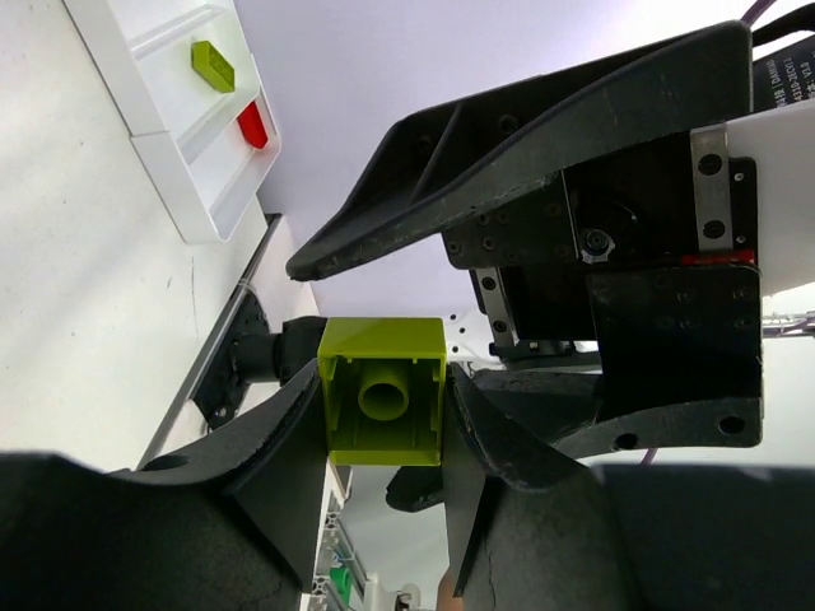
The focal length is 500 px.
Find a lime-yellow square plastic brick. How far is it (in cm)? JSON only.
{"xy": [383, 365], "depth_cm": 12.8}
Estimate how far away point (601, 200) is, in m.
0.162
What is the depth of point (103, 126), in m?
0.443
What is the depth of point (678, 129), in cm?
11.9
